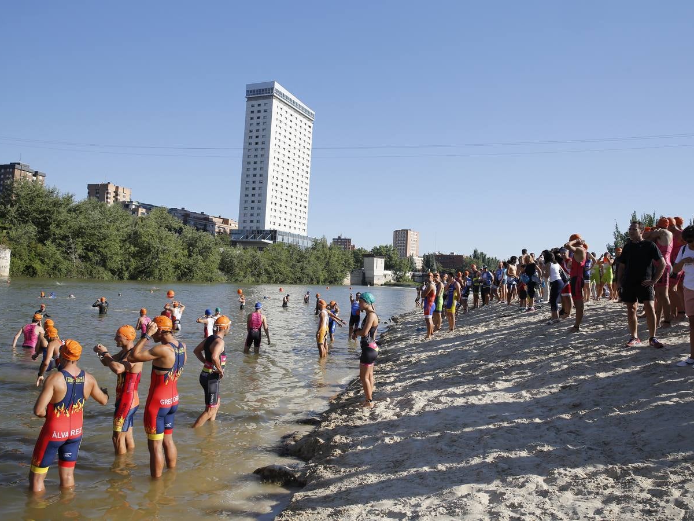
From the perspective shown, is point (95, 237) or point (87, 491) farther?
point (95, 237)

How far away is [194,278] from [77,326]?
58.4 metres

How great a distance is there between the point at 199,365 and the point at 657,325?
11035 millimetres

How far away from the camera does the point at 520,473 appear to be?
4567 millimetres

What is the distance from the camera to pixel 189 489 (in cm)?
578

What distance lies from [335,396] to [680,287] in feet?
23.7

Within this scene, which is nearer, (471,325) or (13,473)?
(13,473)

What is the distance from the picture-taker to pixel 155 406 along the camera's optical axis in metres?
5.86

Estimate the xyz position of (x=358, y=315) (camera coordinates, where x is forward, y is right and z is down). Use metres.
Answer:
(17.20, 0.43, 2.00)

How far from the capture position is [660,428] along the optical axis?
4874 mm

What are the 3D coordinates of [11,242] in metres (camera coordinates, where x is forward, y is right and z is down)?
(54.02, -37.44, -1.95)

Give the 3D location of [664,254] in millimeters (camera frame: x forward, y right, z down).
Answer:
(8752, 5905, -109)

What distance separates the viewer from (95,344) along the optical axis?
52.9 feet

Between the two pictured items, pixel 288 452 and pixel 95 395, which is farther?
pixel 288 452

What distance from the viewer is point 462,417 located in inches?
251

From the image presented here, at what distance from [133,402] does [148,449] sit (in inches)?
28.4

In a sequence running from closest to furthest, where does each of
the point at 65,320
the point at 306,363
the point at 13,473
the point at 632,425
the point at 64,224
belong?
the point at 632,425, the point at 13,473, the point at 306,363, the point at 65,320, the point at 64,224

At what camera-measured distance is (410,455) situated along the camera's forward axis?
5.49 m

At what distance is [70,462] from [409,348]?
10.4 metres

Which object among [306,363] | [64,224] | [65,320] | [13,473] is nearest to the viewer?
[13,473]

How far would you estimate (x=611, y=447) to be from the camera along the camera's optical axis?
4.78 meters

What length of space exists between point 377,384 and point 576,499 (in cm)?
636

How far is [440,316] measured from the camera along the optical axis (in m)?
16.6
